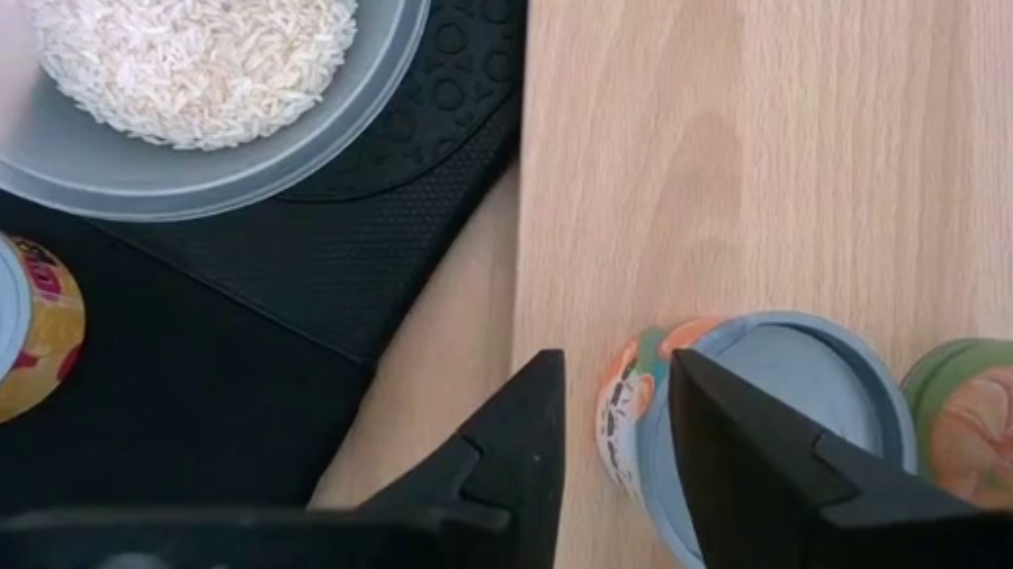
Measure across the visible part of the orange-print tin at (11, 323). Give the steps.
Actual span ≈ 5.5 cm
Edges: (11, 236), (11, 417)
Span in the image = 417 − 236 = 181 px
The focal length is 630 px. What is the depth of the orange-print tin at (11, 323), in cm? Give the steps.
Distance from the camera = focal length × actual span ÷ span in the image = 630 × 5.5 ÷ 181 = 19.1 cm
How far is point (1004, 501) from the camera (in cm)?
16.3
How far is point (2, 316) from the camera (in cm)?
17.5
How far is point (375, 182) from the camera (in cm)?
22.3
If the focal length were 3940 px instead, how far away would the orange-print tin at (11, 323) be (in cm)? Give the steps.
Distance from the camera = focal length × actual span ÷ span in the image = 3940 × 5.5 ÷ 181 = 119.7 cm
